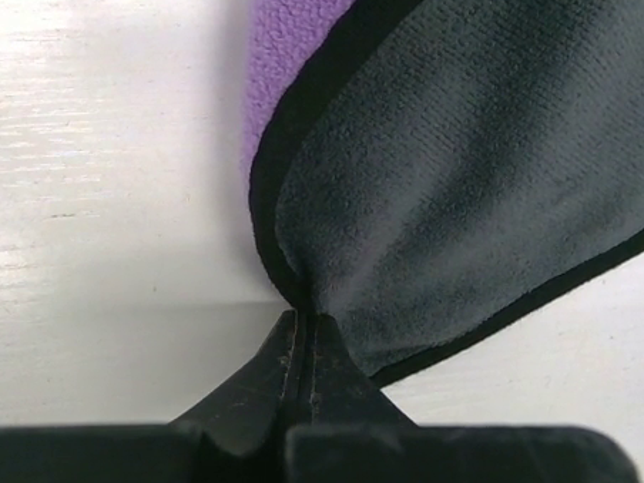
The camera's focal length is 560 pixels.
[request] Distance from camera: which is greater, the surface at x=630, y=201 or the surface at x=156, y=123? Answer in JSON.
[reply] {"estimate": "surface at x=630, y=201"}
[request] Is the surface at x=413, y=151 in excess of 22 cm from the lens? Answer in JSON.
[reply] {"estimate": false}
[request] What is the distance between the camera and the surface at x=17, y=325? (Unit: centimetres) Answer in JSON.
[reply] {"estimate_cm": 13.1}
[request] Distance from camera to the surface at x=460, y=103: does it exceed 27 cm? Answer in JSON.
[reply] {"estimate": false}
